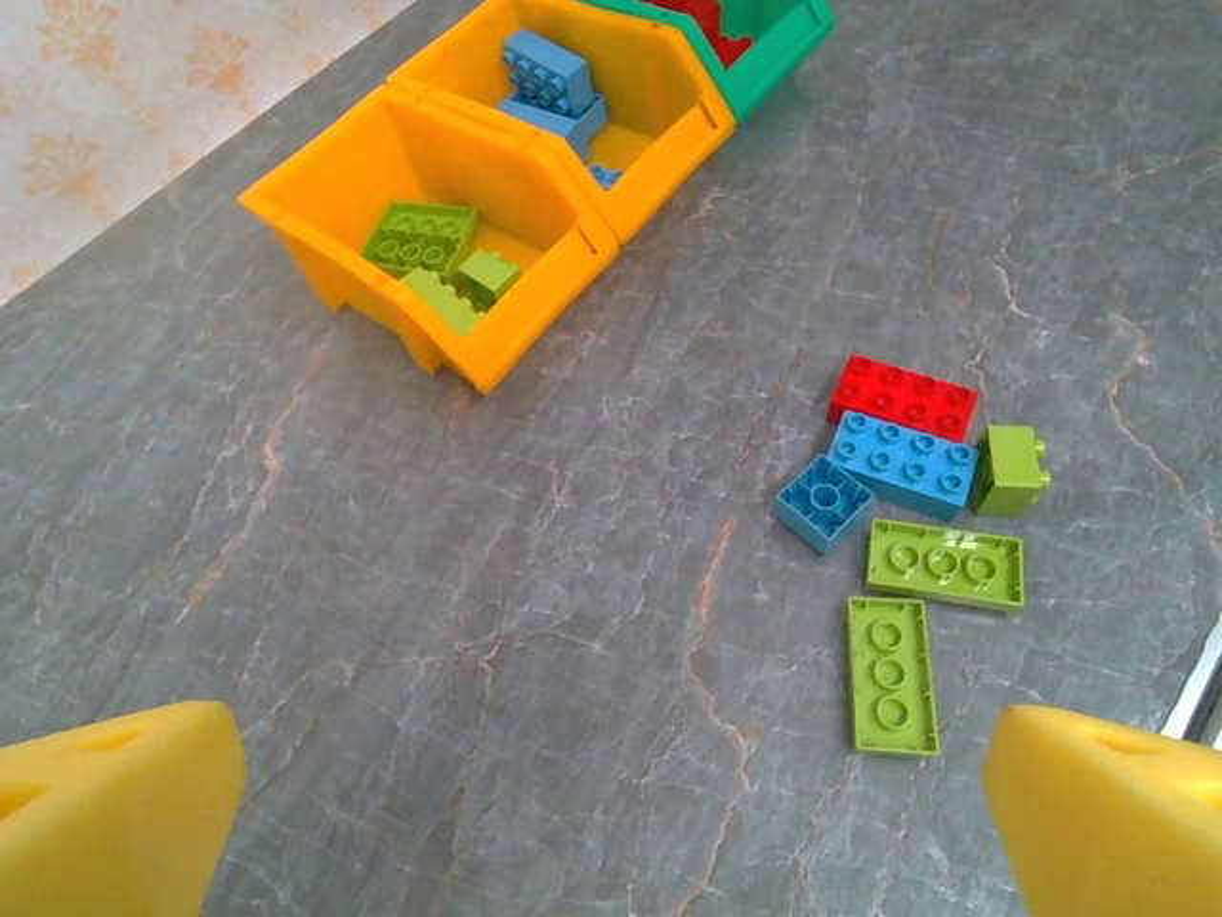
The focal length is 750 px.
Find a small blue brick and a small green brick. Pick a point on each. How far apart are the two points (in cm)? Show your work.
Small blue brick: pixel (923, 472), depth ≈ 34.4 cm
Small green brick: pixel (1012, 478), depth ≈ 32.6 cm
Offset across the image ≈ 3.2 cm
Depth offset = 34.4 − 32.6 = 1.8 cm
Distance = √(offset across the image² + depth offset²) = √(3.2² + 1.8²) = 3.7 cm
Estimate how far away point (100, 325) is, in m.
0.505
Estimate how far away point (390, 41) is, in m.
0.633
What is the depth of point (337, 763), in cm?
33.7
